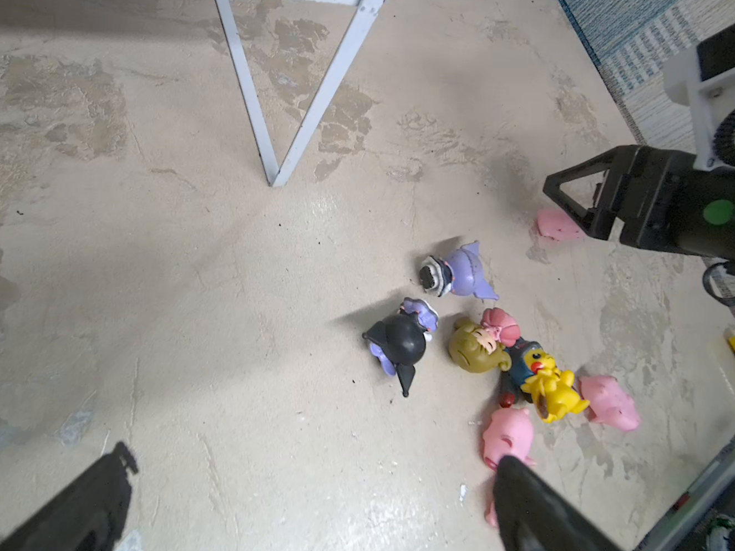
Input: Work out whether the point at [375, 541] or the point at [74, 327] is the more distant one. Tell me briefly.
Output: That's the point at [375, 541].
Input: Hey, which is nearer the camera, the point at [170, 169] or the point at [662, 433]? Tell me briefly.
Output: The nearer one is the point at [170, 169].
Input: What is the range offset of the point at [642, 179] behind the point at [10, 285]? A rough figure will do. Tell me briefly.
Output: The point at [642, 179] is 11 centimeters farther back.
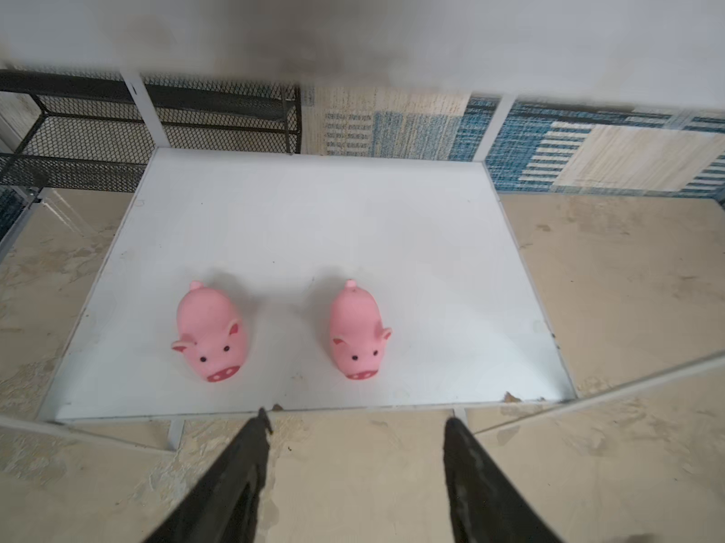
Input: Work out whether the point at [669, 478] or the point at [374, 335] is the more distant one. Tell me briefly.
Output: That's the point at [669, 478].
Input: Hey, which is nearer the camera, the point at [474, 501] or the point at [374, 479]? Tell me briefly.
Output: The nearer one is the point at [474, 501].
Input: What is the range offset of the point at [559, 322] behind the point at [326, 247]? A rough figure will do. Tell me briefly.
Output: The point at [559, 322] is 18 centimeters farther back.
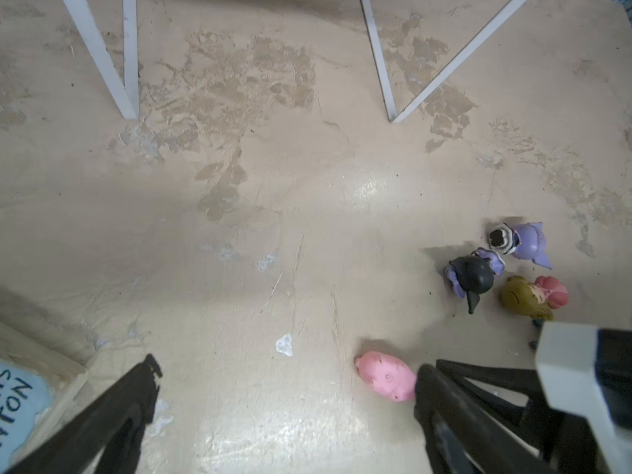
Input: Work out whether the point at [222, 63] or the point at [99, 369] is the more distant one. Tell me briefly.
Output: That's the point at [222, 63].
Input: Hey, which is nearer the camera, the point at [422, 54] or the point at [521, 347]? Tell me briefly.
Output: The nearer one is the point at [521, 347].
